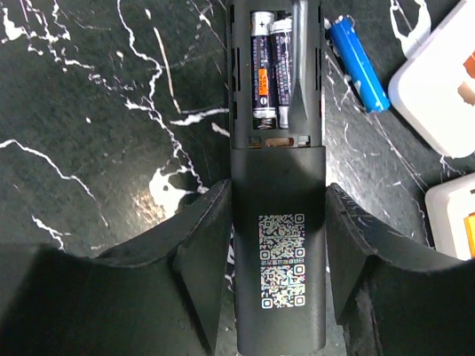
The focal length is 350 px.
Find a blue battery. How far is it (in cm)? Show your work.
Position in the image: (344, 38)
Endpoints: (337, 19), (379, 111)
Size in the image = sqrt((379 - 337)^2 + (111 - 19)^2) = 101 px
Physical size: about 4.3 cm
Depth = focal length * physical size / size in the image = 350 * 4.3 / 101 = 14.9 cm
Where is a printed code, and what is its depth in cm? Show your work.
Position in the image: (281, 232)
Endpoints: (281, 214), (284, 308)
Size in the image = sqrt((284 - 281)^2 + (308 - 214)^2) = 94 px
Physical size: about 3.8 cm
Depth = focal length * physical size / size in the image = 350 * 3.8 / 94 = 14.1 cm
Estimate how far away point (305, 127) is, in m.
0.135
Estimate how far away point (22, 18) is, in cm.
13.4
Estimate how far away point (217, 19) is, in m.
0.146
